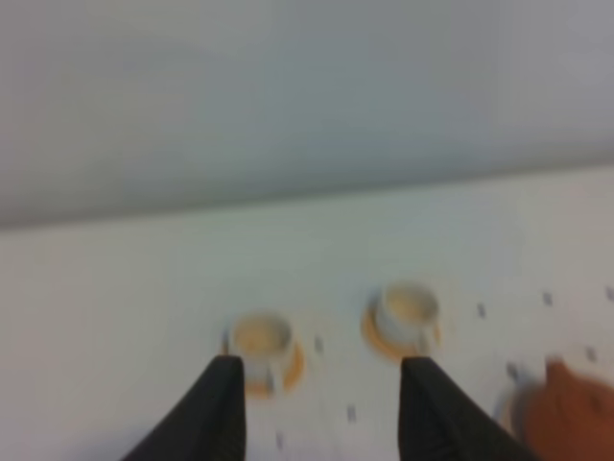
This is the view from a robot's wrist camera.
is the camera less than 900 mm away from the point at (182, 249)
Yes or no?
yes
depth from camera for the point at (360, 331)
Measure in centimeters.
54.4 cm
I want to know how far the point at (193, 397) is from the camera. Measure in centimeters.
10.0 cm
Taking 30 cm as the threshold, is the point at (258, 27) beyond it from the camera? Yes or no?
yes
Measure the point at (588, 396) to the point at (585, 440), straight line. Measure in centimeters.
3.3 cm
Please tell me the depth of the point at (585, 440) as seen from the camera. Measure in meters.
0.424 m
